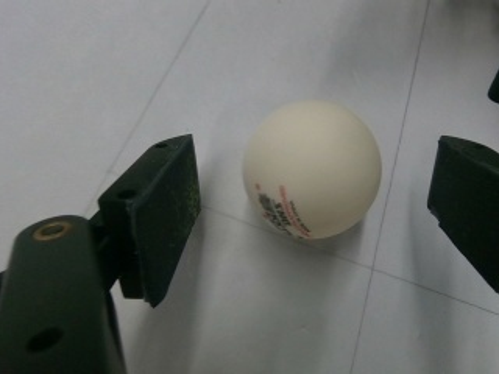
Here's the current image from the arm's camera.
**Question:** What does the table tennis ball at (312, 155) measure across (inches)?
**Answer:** 1.5 in

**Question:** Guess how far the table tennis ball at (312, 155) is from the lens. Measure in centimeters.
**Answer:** 8.4 cm

